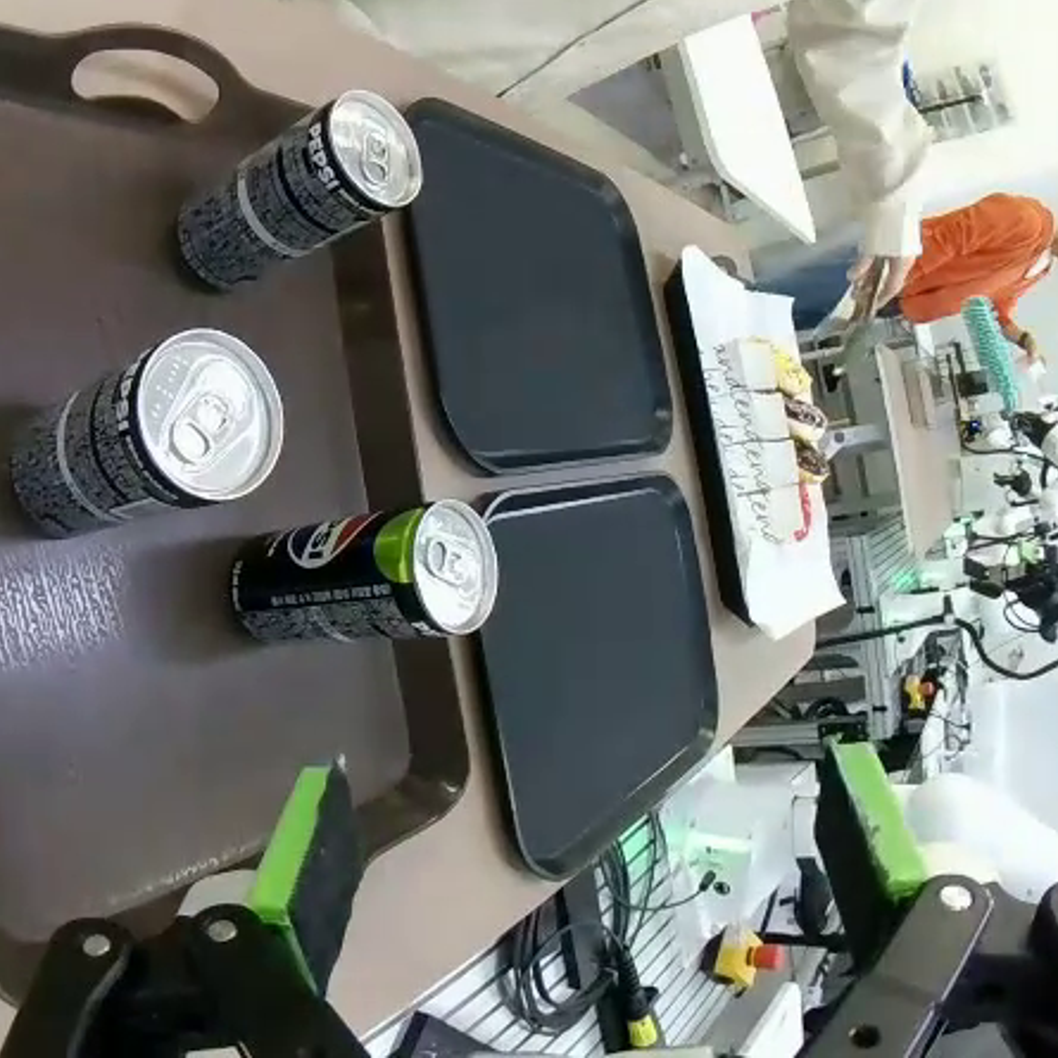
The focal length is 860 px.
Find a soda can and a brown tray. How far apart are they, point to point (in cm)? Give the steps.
Soda can: at (410, 571), depth: about 30.5 cm
Brown tray: at (108, 742), depth: about 31.3 cm
Gap across the image: about 14.7 cm
Depth gap = 31.3 - 30.5 = 0.8 cm
Distance = sqrt(gap across the image^2 + depth gap^2) = sqrt(14.7^2 + 0.8^2) = 14.7 cm
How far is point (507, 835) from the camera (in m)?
0.517
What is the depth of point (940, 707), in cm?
264.8
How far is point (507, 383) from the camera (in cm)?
58.6
